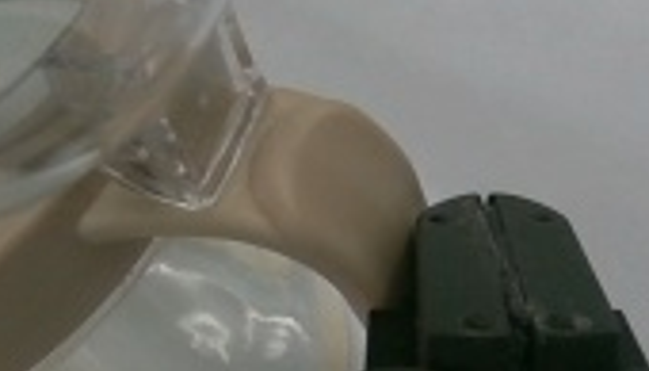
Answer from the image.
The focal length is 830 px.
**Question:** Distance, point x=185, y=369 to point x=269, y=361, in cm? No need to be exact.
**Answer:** 2 centimeters.

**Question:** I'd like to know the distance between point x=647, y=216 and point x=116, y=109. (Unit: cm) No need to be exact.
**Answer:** 12 centimeters.

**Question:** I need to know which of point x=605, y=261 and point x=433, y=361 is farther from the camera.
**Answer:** Point x=605, y=261.

